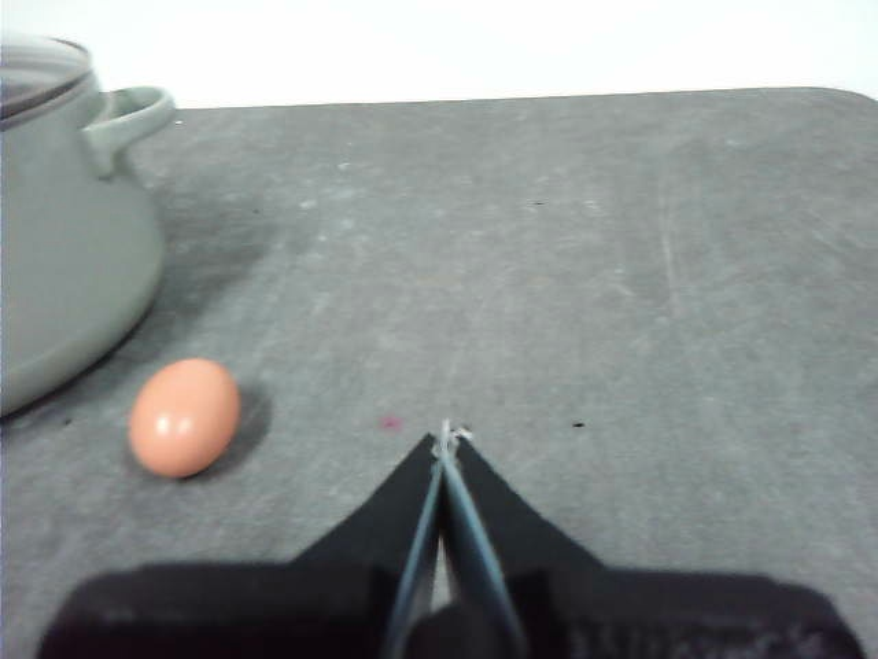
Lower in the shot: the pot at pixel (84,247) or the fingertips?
The fingertips

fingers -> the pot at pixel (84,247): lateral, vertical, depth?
17.3 centimetres to the left, then 0.1 centimetres up, then 17.4 centimetres forward

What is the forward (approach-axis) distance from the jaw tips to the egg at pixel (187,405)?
11.5 centimetres

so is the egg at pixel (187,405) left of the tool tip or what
Yes

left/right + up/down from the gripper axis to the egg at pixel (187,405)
10.9 centimetres to the left, then 5.2 centimetres down

